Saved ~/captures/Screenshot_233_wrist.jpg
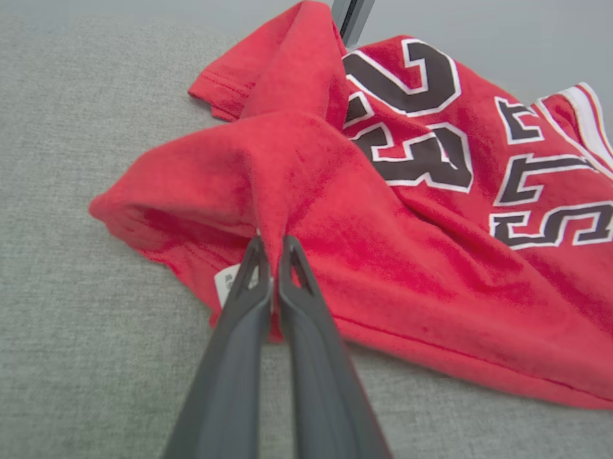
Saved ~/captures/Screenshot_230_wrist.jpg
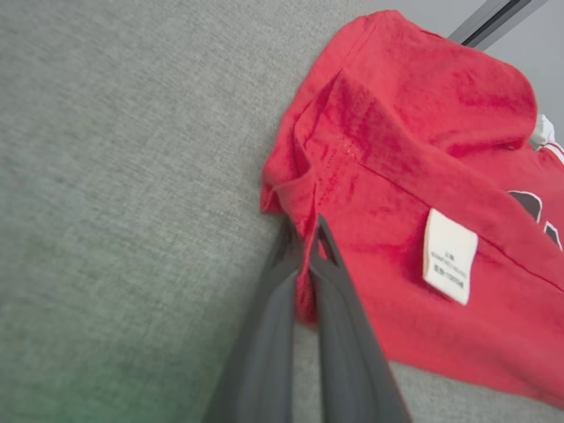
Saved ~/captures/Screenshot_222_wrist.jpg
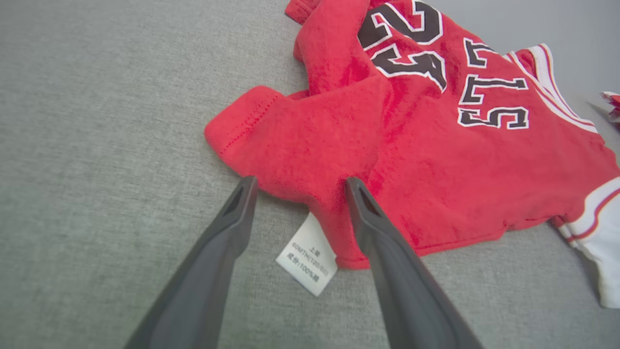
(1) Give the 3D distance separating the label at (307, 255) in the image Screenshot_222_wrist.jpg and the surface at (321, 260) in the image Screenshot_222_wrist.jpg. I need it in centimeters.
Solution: 0.8 centimetres
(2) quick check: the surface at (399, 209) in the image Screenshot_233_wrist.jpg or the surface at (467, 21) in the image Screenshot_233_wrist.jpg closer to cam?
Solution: the surface at (399, 209) in the image Screenshot_233_wrist.jpg
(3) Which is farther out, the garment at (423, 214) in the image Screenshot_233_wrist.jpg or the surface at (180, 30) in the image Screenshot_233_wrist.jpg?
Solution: the surface at (180, 30) in the image Screenshot_233_wrist.jpg
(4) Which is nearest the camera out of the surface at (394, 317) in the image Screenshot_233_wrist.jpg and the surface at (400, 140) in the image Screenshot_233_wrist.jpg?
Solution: the surface at (394, 317) in the image Screenshot_233_wrist.jpg
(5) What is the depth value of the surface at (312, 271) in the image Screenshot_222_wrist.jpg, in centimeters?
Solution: 11.5 centimetres
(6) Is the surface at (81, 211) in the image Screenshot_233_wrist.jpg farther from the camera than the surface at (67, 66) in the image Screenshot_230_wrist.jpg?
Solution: yes
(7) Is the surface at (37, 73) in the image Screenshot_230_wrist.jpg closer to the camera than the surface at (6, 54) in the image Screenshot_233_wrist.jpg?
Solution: yes
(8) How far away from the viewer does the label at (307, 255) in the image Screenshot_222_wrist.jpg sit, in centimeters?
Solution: 11.8 centimetres
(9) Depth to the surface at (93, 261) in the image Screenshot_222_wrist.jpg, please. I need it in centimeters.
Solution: 9.5 centimetres
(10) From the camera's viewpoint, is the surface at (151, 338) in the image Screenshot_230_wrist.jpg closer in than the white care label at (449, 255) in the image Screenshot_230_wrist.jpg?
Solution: yes
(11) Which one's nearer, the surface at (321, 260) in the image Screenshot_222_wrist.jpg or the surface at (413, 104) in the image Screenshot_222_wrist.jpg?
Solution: the surface at (321, 260) in the image Screenshot_222_wrist.jpg
